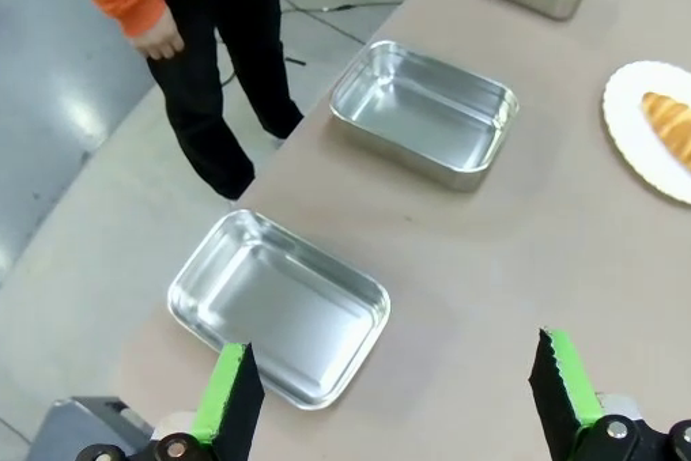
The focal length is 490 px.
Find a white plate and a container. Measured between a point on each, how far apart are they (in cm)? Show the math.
White plate: at (634, 136), depth ≈ 53.1 cm
Container: at (437, 117), depth ≈ 55.8 cm
Difference across the image ≈ 24.5 cm
Depth difference = 55.8 - 53.1 = 2.7 cm
Total distance = √(difference across the image² + depth difference²) = √(24.5² + 2.7²) = 24.6 cm
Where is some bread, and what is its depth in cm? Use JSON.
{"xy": [682, 129], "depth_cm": 50.8}
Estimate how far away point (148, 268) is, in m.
1.492
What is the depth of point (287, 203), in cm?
52.1
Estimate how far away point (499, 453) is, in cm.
40.4
